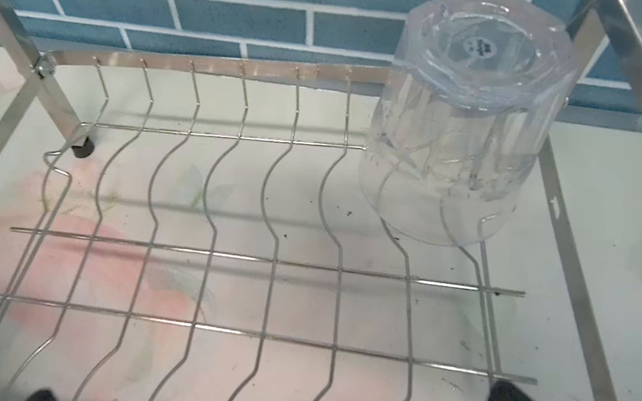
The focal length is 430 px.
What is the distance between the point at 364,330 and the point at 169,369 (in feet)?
0.378

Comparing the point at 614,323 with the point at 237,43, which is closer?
the point at 614,323

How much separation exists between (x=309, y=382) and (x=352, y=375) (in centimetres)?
2.5

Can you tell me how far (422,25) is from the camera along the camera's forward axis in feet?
0.613

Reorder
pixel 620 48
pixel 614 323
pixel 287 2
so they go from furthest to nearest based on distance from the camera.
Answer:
pixel 287 2
pixel 614 323
pixel 620 48

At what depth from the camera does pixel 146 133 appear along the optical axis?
332 millimetres

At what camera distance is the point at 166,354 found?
0.825 ft

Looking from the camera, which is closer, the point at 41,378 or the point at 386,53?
the point at 41,378

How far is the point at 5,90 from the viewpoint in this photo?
34.9 cm

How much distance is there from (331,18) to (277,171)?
132 mm

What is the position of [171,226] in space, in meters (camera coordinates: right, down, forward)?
(-0.105, 0.017, 0.291)

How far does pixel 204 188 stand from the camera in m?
0.307

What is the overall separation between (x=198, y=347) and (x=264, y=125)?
164 millimetres

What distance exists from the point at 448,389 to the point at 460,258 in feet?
0.247

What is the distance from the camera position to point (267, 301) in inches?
10.59

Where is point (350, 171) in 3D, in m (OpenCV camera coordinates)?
(0.019, -0.020, 0.322)

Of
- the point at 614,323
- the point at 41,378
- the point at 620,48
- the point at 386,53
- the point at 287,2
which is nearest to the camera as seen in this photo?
the point at 620,48

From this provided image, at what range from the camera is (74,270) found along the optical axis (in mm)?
272

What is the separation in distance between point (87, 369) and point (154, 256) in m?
0.072

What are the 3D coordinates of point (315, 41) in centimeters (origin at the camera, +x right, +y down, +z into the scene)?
(-0.6, -13.1, 37.3)

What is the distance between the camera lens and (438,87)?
0.180 meters

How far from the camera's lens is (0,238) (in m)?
0.280

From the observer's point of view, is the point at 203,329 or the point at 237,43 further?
the point at 237,43
